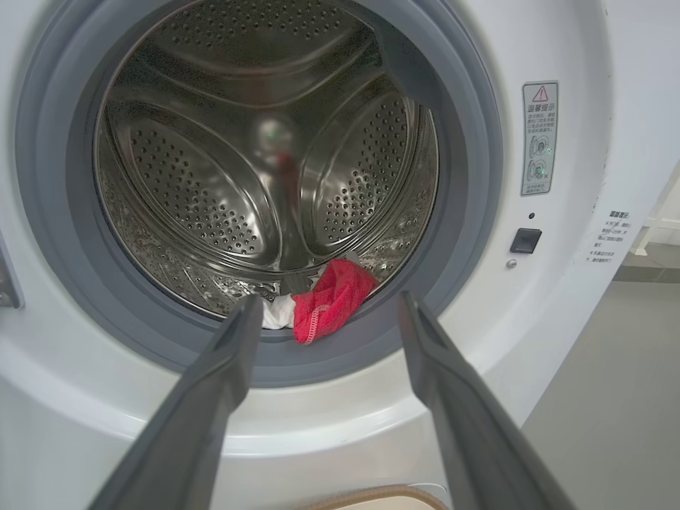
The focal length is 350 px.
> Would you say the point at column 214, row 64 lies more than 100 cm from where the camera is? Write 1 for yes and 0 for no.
0
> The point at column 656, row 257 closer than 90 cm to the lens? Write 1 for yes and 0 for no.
0
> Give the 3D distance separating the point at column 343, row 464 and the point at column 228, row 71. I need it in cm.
54.8
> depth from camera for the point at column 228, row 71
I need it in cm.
52.3
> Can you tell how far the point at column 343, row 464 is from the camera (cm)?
34.9
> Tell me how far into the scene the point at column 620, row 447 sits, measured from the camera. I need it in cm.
84.2
